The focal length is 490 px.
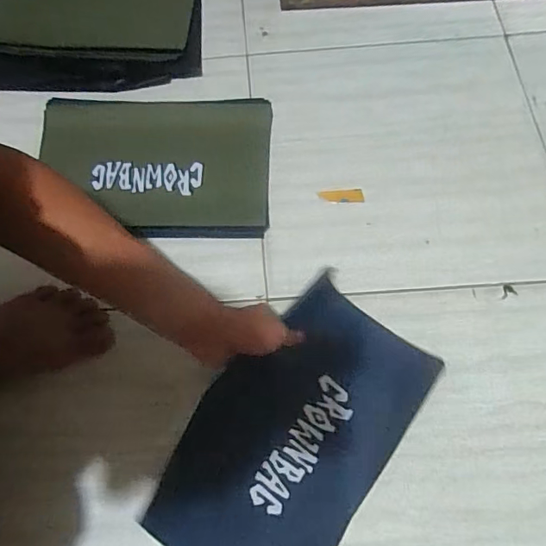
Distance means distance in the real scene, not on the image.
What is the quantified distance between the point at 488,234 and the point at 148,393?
46.8 cm

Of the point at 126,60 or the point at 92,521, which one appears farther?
the point at 126,60

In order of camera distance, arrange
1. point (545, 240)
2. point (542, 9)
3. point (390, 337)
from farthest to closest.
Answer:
point (542, 9) → point (545, 240) → point (390, 337)

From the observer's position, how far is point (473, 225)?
65.2 centimetres

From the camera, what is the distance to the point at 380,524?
53.2cm

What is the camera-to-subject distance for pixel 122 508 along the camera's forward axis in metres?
0.53

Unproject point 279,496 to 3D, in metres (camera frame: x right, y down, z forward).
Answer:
(0.005, 0.230, 0.519)

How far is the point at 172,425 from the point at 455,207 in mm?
451

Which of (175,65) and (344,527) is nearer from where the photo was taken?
(344,527)

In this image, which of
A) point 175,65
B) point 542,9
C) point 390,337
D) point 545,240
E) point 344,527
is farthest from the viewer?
point 542,9

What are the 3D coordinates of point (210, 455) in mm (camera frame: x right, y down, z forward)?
(-67, 191, 519)

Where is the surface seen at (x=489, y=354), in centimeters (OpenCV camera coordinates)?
(25.0, 9.3, 59.9)

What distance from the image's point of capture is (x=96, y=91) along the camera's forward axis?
715mm

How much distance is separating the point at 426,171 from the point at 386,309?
20.8 centimetres

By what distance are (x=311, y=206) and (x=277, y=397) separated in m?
0.26

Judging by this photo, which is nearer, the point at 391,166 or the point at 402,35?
the point at 391,166

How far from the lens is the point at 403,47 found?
0.77 metres

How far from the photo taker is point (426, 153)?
0.69m

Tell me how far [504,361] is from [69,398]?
50.8 centimetres

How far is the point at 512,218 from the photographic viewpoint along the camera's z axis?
0.66 m

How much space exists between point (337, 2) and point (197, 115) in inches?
12.11

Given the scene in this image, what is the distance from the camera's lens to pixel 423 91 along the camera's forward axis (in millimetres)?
734

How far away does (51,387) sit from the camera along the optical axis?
562 millimetres
